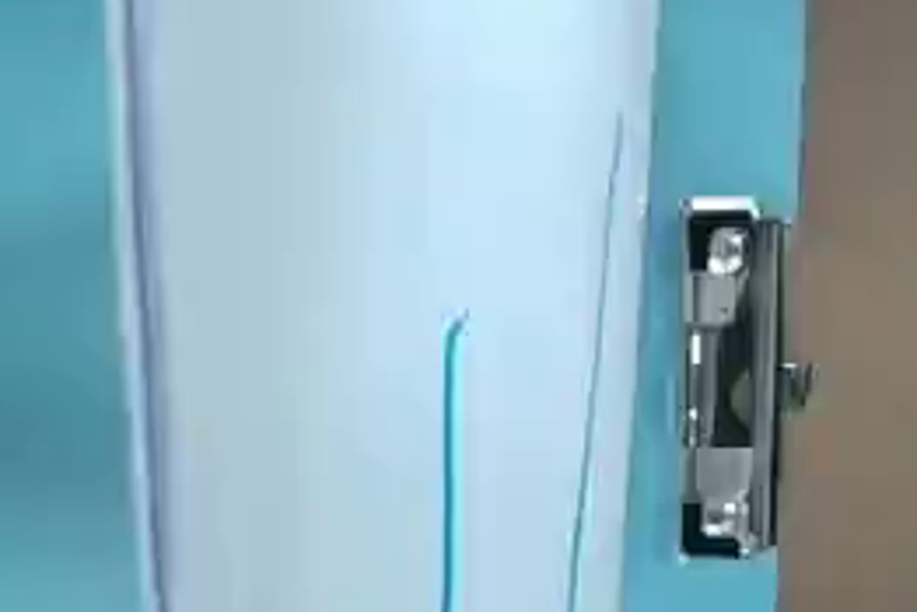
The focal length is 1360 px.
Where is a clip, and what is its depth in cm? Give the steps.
Pixel: (722, 386)
Edge pixels: (745, 201), (745, 554)
Size in pixels = 554 − 201 = 353 px
Physical size ≈ 9.6 cm
Depth = focal length × physical size / size in pixels = 1360 × 9.6 / 353 = 37.0 cm
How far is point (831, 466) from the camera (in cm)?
37.3
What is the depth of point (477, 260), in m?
0.265
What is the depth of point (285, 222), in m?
0.159
